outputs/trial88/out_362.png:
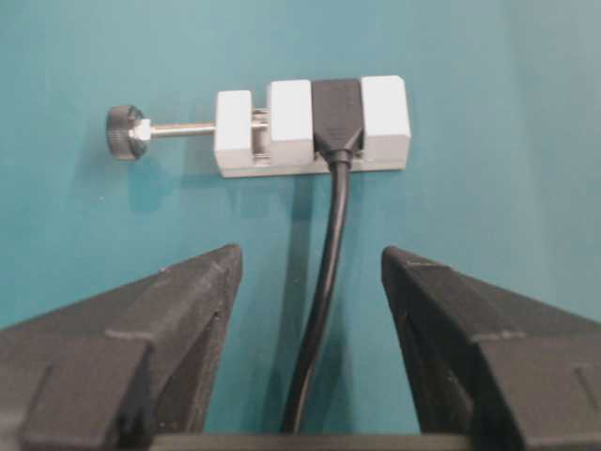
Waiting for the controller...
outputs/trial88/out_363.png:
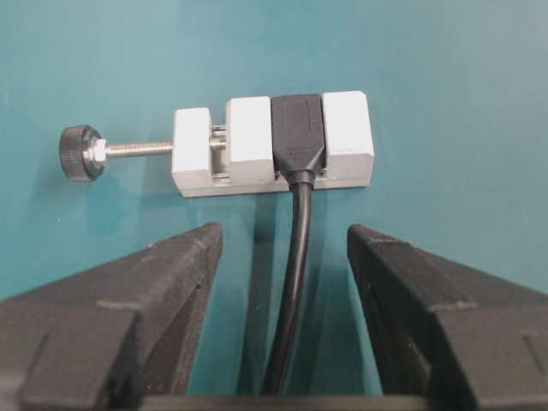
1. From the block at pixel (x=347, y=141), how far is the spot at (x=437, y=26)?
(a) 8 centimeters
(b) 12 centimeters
(a)
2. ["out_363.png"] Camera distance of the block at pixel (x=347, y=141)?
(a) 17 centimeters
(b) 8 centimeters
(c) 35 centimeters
(a)
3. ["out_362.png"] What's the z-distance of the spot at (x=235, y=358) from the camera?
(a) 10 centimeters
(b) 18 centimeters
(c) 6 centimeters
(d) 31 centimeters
(b)
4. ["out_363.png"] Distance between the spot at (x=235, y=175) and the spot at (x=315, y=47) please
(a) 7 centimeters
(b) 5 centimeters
(a)
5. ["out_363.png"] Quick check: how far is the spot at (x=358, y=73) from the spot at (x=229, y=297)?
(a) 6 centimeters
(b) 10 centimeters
(b)
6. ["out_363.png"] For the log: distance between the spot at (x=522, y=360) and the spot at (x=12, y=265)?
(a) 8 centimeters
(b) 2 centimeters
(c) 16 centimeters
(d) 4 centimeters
(c)
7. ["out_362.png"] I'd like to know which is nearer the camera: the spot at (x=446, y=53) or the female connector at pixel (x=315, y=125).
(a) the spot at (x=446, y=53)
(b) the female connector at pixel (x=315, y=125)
(b)
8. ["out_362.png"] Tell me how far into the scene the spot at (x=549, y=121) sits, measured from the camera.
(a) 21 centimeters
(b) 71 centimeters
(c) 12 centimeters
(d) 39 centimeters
(a)
